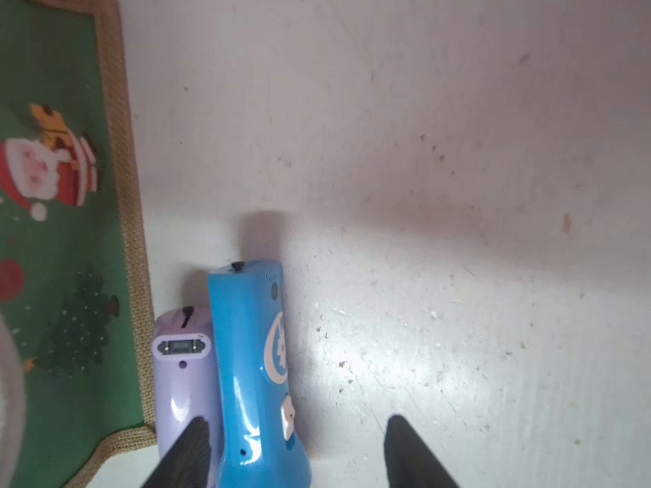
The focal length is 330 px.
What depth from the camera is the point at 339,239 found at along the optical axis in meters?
0.166

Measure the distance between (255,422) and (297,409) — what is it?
0.133ft

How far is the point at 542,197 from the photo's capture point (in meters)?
0.144

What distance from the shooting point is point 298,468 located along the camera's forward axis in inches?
6.36

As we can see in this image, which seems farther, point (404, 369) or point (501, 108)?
point (404, 369)

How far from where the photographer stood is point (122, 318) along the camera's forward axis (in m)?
0.195

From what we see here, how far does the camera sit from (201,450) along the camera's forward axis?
0.270 feet

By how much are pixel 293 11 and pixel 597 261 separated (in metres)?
0.165

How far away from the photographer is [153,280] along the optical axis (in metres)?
0.197

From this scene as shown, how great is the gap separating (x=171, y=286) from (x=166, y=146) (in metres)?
0.076

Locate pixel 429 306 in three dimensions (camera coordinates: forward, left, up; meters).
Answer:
(0.161, -0.048, -0.027)

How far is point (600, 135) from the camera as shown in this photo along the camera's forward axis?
13.7 centimetres

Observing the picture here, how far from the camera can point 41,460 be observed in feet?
0.494

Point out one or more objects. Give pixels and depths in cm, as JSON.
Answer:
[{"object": "lilac flashlight", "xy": [181, 386], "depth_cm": 16.2}, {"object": "blue flashlight", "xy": [254, 401], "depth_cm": 15.1}]

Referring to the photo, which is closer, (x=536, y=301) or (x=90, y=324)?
(x=536, y=301)

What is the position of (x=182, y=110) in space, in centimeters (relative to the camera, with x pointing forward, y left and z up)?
(17.6, 7.9, 6.8)

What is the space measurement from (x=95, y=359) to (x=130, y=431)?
5.7 centimetres

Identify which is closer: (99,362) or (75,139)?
(75,139)
